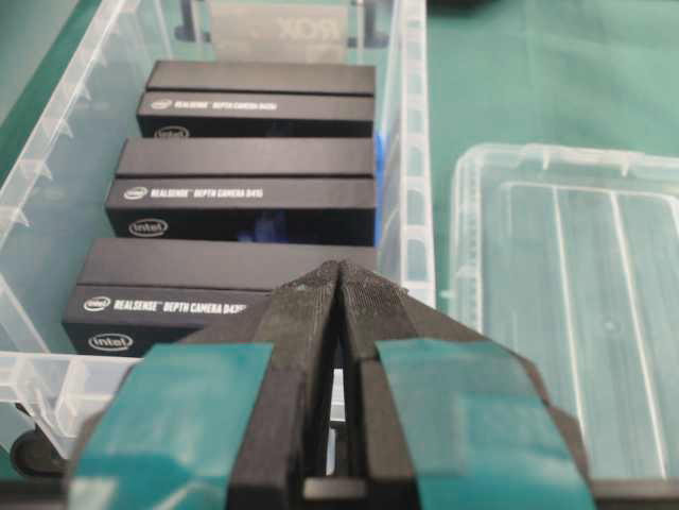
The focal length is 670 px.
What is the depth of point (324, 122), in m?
0.402
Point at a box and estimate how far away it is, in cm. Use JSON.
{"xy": [314, 197], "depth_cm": 35.7}
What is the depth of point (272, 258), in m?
0.331
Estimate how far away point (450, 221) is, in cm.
49.8
